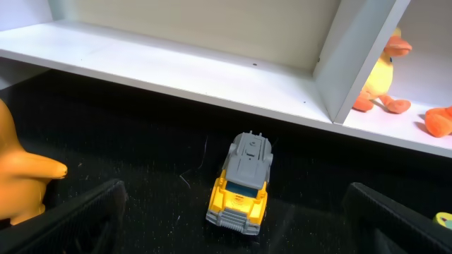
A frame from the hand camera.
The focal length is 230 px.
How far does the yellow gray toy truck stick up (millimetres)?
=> approx. 70 mm
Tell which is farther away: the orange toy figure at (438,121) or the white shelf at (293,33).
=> the white shelf
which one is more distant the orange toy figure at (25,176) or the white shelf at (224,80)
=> the white shelf
